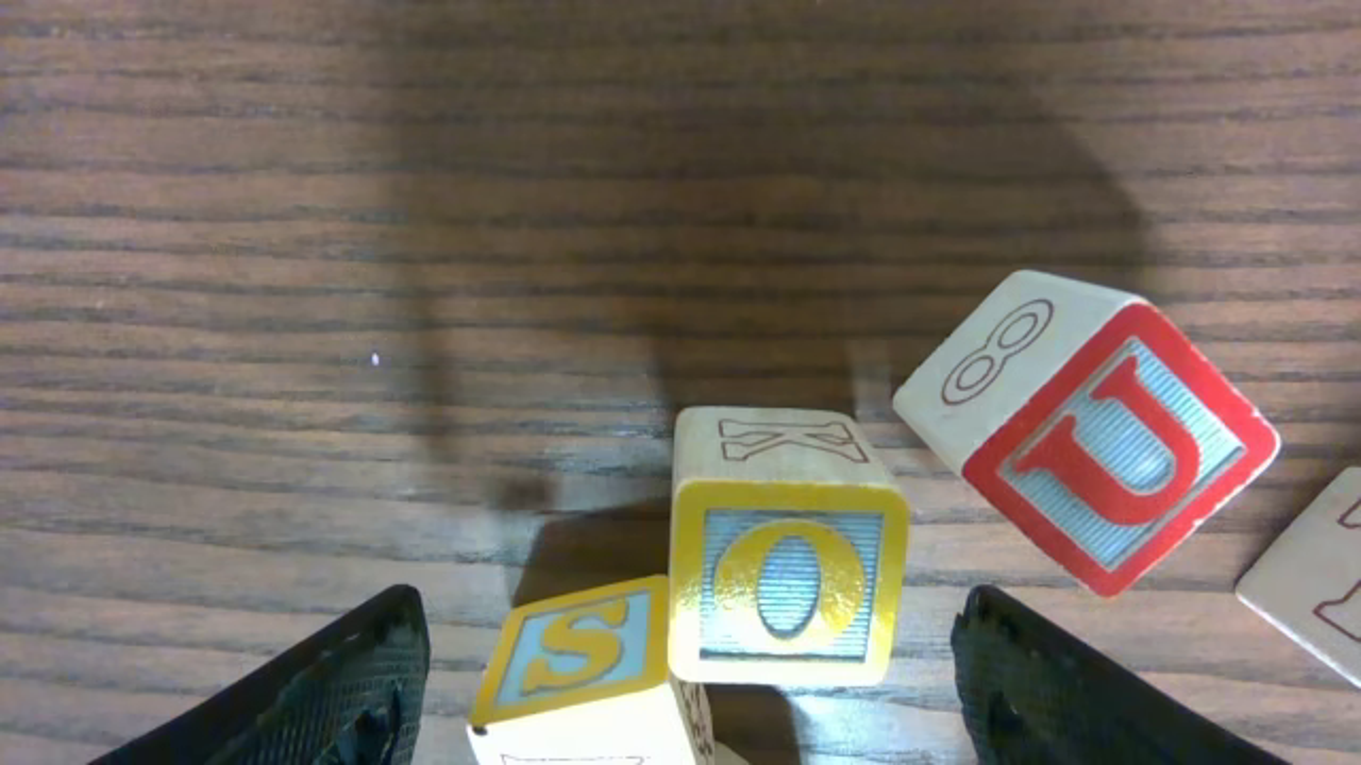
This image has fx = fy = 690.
Which way must the camera pan, right or left, for the red-lettered cube seen at (1070, 404) to arrive at the middle of the frame?
A: right
B: left
A
If the picture were rotated 270 degrees clockwise, would the yellow-faced cube seen at (787, 498) appear below or above the red-lettered cube seen at (1070, 404)?
A: below
B: above
A
